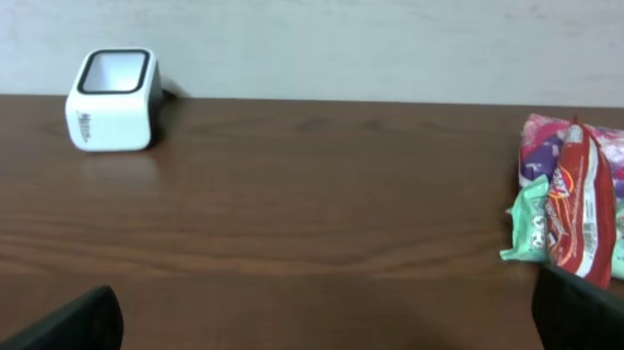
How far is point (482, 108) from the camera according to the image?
600mm

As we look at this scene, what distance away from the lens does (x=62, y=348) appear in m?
0.077

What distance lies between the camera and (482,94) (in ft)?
1.931

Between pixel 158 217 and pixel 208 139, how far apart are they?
0.491ft

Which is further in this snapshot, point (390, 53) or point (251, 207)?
point (390, 53)

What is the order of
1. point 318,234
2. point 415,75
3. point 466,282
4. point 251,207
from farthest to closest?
1. point 415,75
2. point 251,207
3. point 318,234
4. point 466,282

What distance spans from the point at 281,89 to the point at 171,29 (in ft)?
0.549

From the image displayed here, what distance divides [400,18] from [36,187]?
463 millimetres

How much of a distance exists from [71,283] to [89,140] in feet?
0.656

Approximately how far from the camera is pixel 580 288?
8.0 centimetres

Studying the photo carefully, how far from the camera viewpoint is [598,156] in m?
0.334

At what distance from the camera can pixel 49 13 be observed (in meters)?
0.533

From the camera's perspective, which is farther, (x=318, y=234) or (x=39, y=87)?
(x=39, y=87)

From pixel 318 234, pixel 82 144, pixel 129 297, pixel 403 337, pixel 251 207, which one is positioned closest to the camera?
pixel 403 337

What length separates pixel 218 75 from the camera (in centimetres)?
57.9

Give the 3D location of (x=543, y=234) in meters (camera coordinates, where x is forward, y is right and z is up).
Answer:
(0.324, 0.184, -0.047)

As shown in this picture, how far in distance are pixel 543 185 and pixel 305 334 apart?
23.3 cm

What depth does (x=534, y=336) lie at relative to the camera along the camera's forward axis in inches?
11.12

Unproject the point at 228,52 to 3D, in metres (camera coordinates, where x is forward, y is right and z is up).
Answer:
(0.559, -0.114, 0.169)

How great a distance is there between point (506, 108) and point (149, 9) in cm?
51.8

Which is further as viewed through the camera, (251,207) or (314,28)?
(314,28)

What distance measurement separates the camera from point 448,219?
386 mm

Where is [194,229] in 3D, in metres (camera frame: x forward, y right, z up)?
(0.363, -0.103, -0.048)
